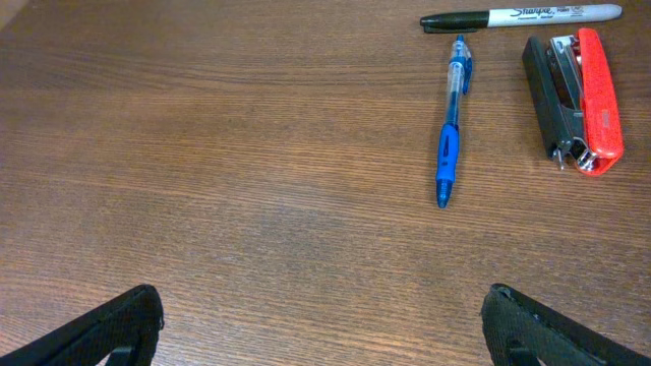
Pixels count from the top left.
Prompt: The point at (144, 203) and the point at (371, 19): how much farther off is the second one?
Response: 4.8 centimetres

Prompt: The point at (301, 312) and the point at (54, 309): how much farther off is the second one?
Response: 3.1 centimetres

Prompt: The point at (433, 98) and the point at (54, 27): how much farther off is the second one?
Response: 15.8 centimetres

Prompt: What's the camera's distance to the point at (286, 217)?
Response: 21.5 centimetres

